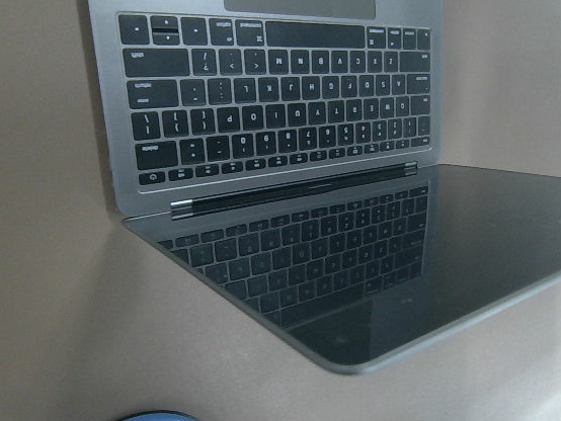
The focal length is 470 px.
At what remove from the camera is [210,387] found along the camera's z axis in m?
0.349

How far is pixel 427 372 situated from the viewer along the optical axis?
498mm

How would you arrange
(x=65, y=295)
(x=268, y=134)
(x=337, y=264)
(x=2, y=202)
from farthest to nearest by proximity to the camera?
(x=268, y=134)
(x=65, y=295)
(x=2, y=202)
(x=337, y=264)

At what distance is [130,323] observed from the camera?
30.8cm

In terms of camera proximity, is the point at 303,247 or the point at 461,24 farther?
the point at 461,24

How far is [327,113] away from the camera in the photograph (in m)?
0.365

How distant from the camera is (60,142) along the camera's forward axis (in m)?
0.270

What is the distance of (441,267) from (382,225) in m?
0.070

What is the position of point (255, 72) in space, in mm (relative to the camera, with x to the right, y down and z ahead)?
(-17, -95, 325)

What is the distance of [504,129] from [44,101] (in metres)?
0.453

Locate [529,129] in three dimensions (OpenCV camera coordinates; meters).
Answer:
(0.284, -0.093, 0.543)

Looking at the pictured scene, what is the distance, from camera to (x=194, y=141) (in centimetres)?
30.7

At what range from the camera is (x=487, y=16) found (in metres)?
0.473

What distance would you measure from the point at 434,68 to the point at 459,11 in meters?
0.069

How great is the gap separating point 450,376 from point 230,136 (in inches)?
15.01

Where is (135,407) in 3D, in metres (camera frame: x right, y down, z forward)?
(-0.099, 0.134, 0.317)

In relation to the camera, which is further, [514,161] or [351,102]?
[514,161]

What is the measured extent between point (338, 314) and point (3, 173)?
0.206 meters

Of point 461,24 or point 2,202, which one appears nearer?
point 2,202

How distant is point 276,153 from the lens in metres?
0.344

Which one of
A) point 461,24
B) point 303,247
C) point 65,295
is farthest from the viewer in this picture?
point 461,24

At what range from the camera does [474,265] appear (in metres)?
0.189

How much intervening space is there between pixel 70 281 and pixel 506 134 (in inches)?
18.13
